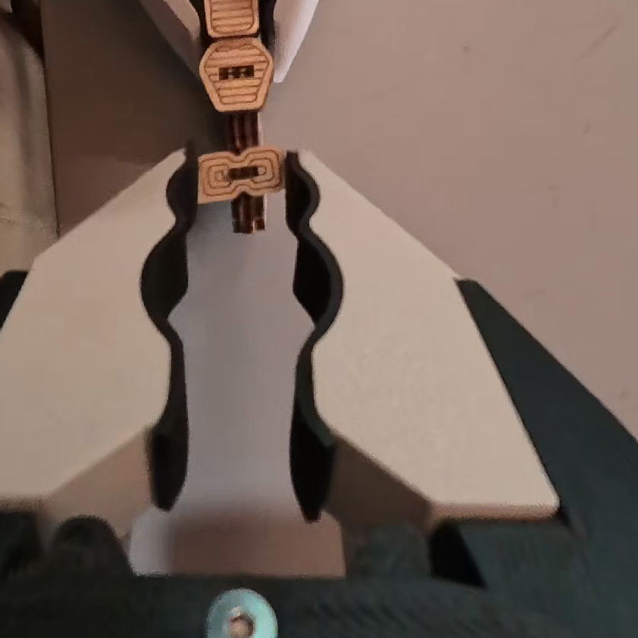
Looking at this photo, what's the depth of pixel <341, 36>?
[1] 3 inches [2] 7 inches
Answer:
2
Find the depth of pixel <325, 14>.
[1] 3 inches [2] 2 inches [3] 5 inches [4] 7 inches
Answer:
4
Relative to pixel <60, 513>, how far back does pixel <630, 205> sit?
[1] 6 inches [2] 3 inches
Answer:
1
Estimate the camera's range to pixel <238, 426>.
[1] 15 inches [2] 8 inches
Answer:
2
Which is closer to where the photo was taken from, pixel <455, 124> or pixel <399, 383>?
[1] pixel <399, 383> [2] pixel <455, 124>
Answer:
1
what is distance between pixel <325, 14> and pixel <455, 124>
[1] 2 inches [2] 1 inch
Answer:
1
